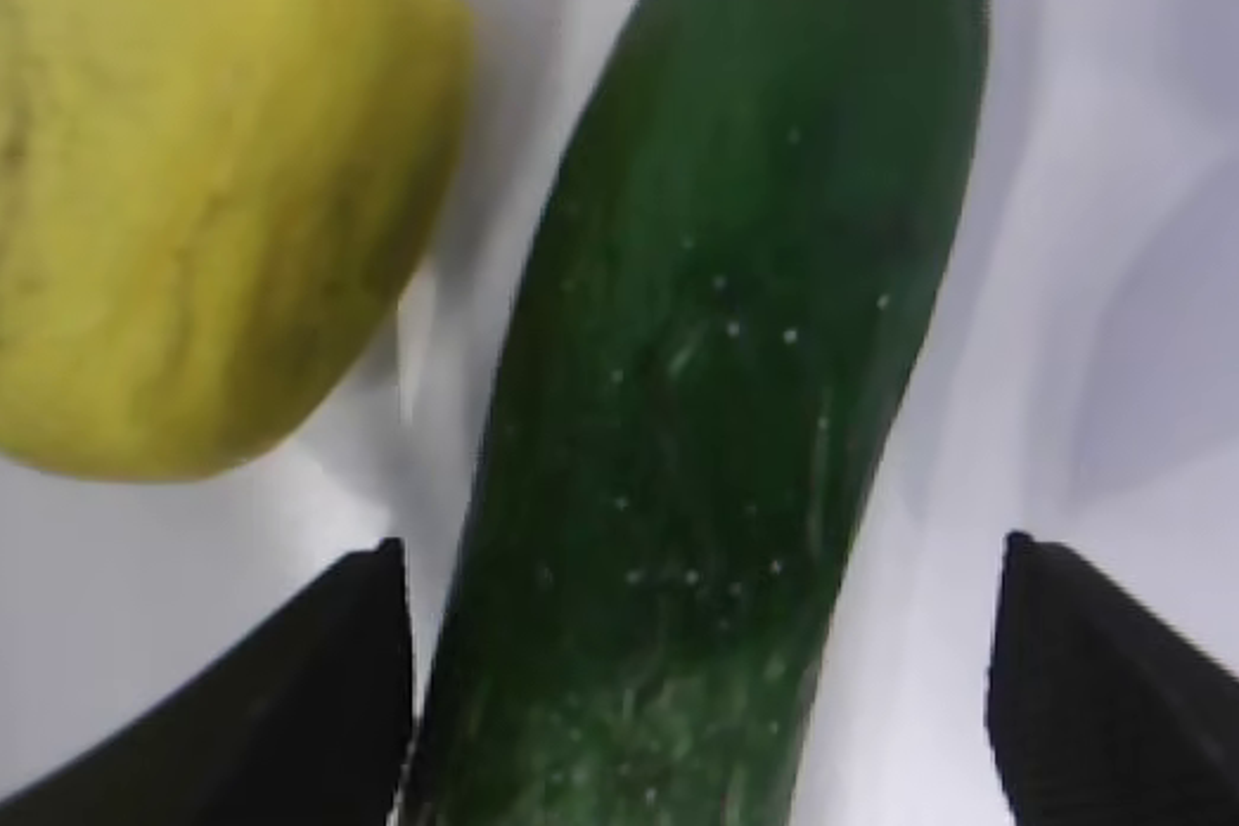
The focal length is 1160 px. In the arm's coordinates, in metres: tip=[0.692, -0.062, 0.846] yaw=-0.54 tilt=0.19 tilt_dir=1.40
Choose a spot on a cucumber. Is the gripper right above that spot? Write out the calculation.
Cucumber: pixel (726, 398)
Going straight down, the gripper lands at: (695, 624)
Gap right in the image: about 0.003 m
Gap up in the image: about 0.028 m
Image right, in the arm's axes = (cos(yaw), sin(yaw)) = (cos(-0.54), sin(-0.54)) = (0.858, -0.514)
Image up, in the arm's axes = (-sin(yaw), cos(yaw)) = (0.514, 0.858)
Move = gap right * image right + gap up * image up = 0.003 * (0.858, -0.514) + 0.028 * (0.514, 0.858) = (0.017, 0.022) m
New position = tip + move = (0.692, -0.062) + (0.017, 0.022) = (0.709, -0.040) m
Distance to move = sqrt(0.017^2 + 0.022^2) = 0.028 m
Lined up (within 0.02 m)? 0.028 >= 0.02, so no
